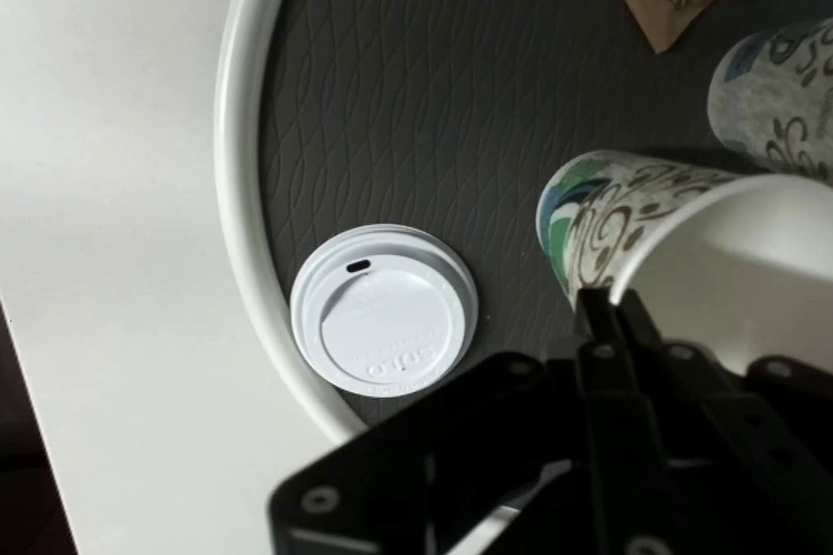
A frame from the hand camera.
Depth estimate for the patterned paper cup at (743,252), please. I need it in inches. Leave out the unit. 8.1
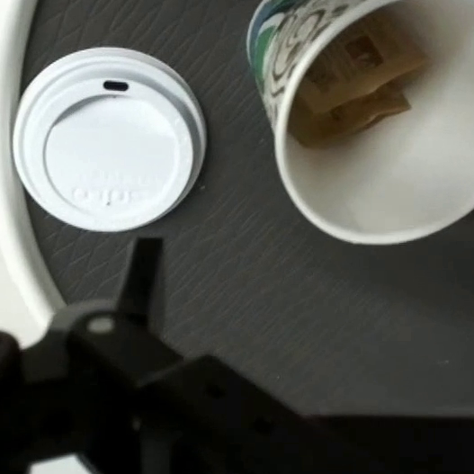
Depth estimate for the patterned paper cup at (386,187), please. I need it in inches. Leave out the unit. 9.9
